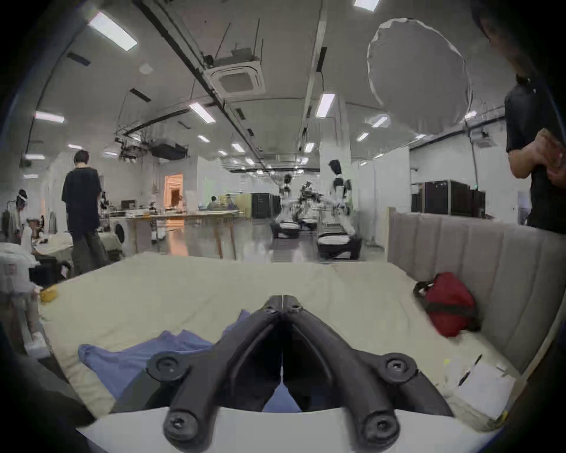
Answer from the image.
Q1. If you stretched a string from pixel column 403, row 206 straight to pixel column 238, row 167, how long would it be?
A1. ~777 cm

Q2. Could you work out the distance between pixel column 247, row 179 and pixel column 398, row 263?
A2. It comes to 815 cm.

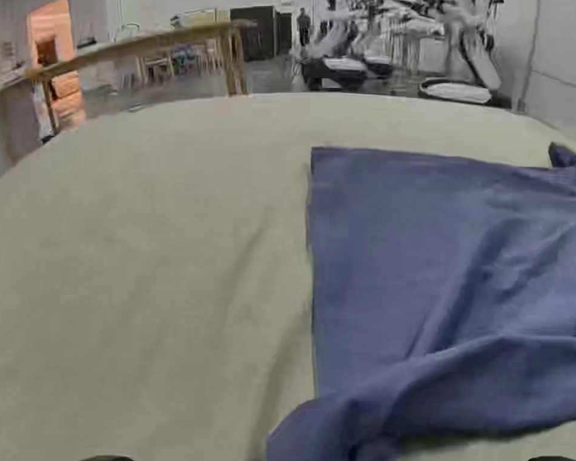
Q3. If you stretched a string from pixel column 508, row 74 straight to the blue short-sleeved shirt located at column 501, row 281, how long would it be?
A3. ~392 cm

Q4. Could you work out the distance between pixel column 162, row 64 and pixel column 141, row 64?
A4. It comes to 44 cm.

